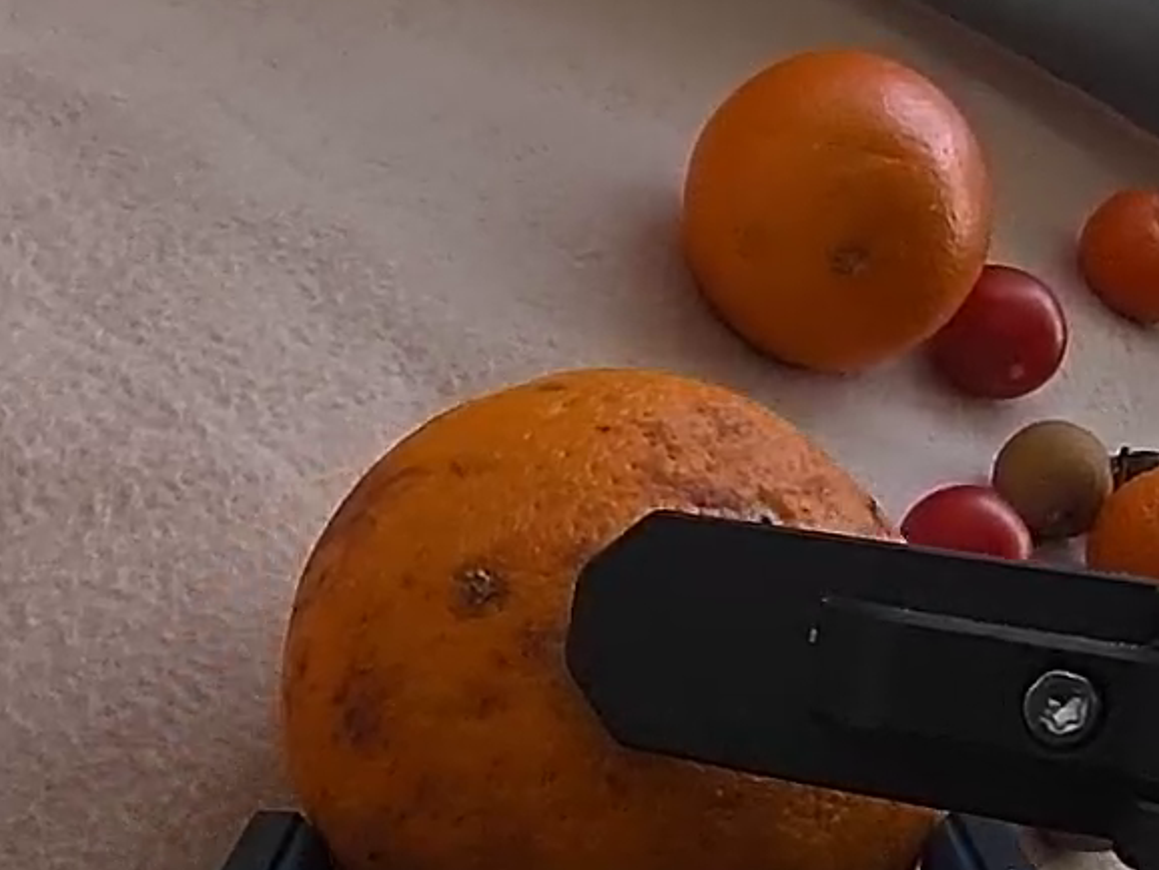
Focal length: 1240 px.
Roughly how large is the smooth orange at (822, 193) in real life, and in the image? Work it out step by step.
True span ≈ 6.0 cm
Opposite edges: (727, 98), (947, 318)
Span in the image = √((947 - 727)² + (318 - 98)²) = 311 px
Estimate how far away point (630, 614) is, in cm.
9.2
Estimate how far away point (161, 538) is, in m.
0.156
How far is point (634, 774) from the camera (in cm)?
9.8
